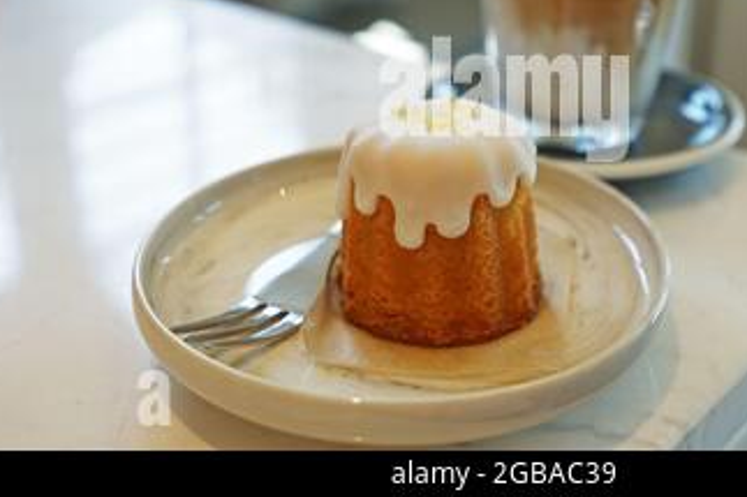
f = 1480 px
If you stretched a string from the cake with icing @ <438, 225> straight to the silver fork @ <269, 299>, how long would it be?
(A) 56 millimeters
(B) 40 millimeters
(A) 56 millimeters
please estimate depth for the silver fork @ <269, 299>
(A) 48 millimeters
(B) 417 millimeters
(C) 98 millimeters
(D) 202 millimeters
(B) 417 millimeters
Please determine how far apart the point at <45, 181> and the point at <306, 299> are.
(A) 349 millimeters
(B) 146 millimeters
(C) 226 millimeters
(B) 146 millimeters
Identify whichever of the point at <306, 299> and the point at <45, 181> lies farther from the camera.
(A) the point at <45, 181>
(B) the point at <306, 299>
(A) the point at <45, 181>
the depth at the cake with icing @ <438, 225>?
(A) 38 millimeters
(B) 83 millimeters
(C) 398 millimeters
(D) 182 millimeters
(C) 398 millimeters
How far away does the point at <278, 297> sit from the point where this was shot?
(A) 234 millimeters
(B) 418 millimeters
(B) 418 millimeters
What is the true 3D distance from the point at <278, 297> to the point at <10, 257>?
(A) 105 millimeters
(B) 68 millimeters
(A) 105 millimeters
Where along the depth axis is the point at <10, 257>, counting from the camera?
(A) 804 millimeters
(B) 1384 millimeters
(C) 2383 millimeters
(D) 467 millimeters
(D) 467 millimeters
